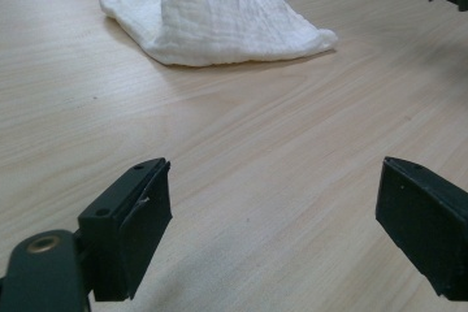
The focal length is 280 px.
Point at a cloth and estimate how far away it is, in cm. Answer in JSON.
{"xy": [220, 29], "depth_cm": 22.3}
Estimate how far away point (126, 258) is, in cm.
6.6
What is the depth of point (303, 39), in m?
0.270
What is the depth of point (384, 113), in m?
0.234
